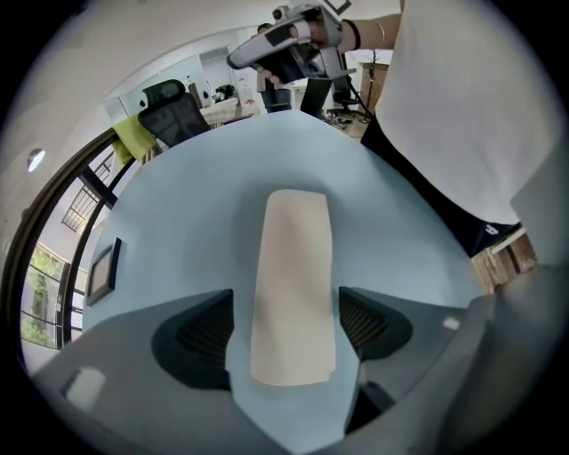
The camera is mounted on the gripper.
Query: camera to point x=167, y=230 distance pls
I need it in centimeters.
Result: 17.0cm.
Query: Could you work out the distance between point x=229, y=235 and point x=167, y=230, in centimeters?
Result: 12.0cm.
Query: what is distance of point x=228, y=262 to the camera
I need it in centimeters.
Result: 13.6cm.
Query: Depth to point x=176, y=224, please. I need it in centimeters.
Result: 17.5cm.
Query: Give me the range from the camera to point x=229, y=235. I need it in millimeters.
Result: 155mm.
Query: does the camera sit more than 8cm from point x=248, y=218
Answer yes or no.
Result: Yes.
